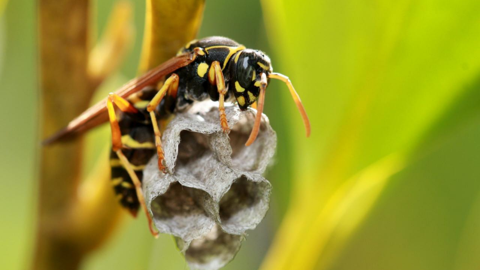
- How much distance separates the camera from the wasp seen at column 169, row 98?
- Approximately 5.7 cm.
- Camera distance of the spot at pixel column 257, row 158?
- Its depth is about 5.5 cm.
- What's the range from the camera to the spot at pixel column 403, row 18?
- It's roughly 5.2 cm from the lens.
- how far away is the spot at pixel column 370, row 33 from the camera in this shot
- 5.4 cm, roughly.
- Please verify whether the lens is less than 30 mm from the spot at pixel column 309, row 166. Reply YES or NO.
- NO
